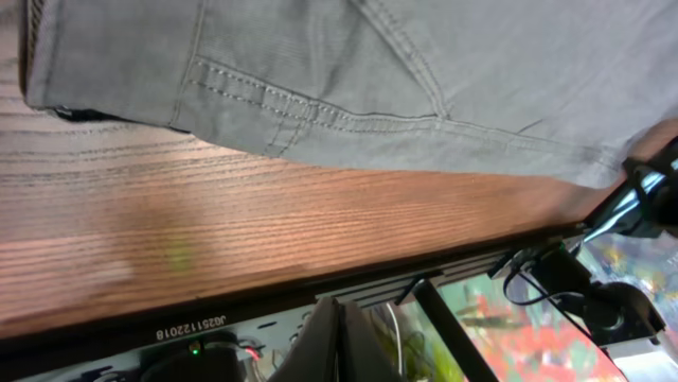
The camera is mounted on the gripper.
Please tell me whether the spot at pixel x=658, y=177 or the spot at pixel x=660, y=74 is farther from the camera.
the spot at pixel x=658, y=177

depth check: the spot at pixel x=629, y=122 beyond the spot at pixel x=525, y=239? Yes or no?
no

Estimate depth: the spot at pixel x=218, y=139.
0.162 m

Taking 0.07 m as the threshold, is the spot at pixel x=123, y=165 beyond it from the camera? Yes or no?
yes

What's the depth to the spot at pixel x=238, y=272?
0.257 m

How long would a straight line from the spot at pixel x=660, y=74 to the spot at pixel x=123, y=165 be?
0.443 m

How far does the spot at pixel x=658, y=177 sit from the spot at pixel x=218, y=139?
0.504 m

